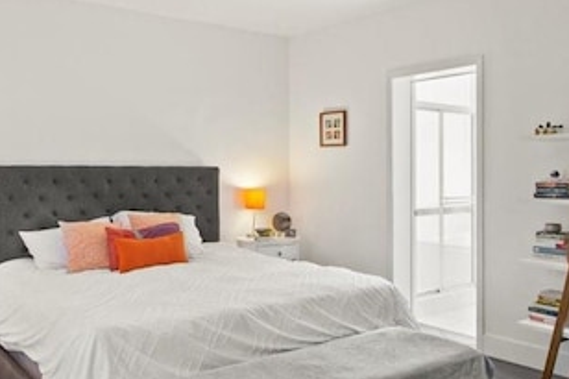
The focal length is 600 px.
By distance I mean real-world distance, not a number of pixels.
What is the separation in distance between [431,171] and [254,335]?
3.29m

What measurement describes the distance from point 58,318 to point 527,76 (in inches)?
128

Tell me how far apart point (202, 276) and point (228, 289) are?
36 cm

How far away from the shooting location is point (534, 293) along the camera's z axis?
13.2ft

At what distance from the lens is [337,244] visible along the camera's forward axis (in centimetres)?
543

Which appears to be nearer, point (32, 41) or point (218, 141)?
point (32, 41)

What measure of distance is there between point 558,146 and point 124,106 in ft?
10.6

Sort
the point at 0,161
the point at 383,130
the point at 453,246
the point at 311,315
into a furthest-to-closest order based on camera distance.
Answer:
the point at 453,246
the point at 383,130
the point at 0,161
the point at 311,315

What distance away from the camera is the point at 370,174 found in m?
5.14

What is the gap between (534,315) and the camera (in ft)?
12.3

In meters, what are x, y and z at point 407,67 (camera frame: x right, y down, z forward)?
(0.97, -0.96, 4.78)

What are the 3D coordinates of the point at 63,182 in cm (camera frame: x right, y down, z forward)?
(-166, -5, 440)

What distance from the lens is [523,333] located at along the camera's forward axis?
13.5ft

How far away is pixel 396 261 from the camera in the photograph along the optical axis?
505cm

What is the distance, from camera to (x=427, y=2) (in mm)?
4602

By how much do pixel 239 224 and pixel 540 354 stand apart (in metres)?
2.72

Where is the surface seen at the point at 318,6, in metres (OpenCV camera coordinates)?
(0.27, -1.46, 4.79)

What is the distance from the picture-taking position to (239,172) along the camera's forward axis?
554 cm

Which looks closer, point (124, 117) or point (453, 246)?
point (124, 117)

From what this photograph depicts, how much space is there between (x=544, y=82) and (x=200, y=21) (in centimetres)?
284

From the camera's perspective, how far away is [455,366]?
8.96ft

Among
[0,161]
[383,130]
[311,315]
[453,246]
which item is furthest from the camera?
[453,246]

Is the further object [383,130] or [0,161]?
[383,130]
